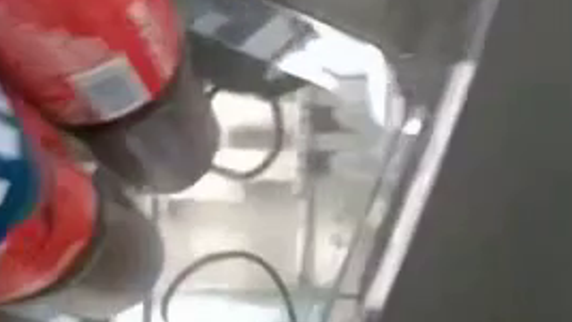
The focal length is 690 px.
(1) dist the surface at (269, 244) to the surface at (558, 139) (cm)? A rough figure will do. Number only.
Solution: 13
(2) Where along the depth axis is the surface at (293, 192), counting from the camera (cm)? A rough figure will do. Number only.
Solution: 28
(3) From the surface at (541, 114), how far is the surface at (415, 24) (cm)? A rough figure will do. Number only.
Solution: 7
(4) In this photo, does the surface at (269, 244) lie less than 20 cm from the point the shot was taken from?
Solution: No
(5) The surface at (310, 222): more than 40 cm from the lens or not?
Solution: No
